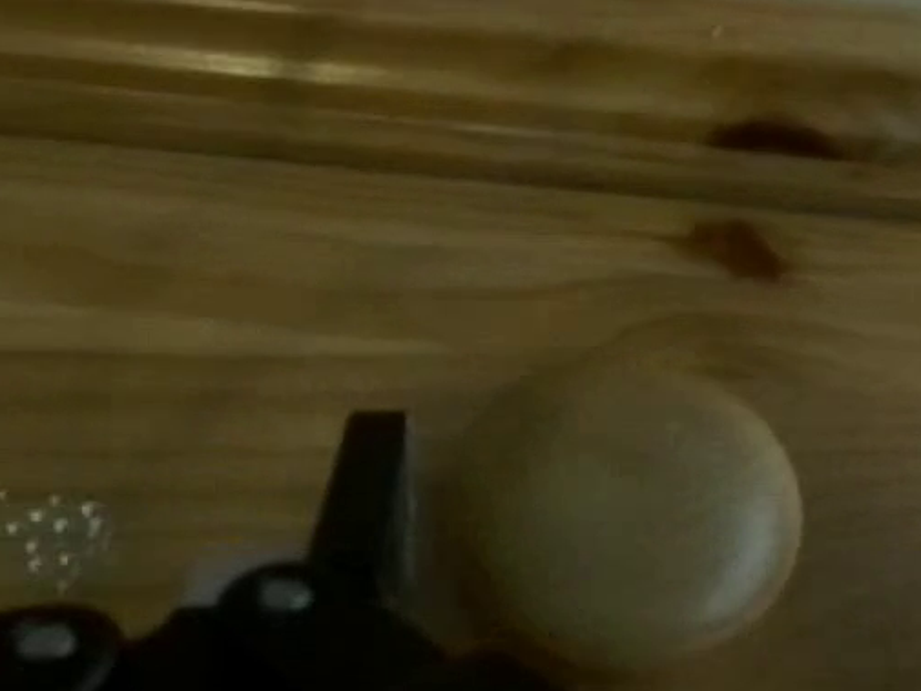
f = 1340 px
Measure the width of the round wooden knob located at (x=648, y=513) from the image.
~0.046 m.

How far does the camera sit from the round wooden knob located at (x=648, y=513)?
~0.168 m.

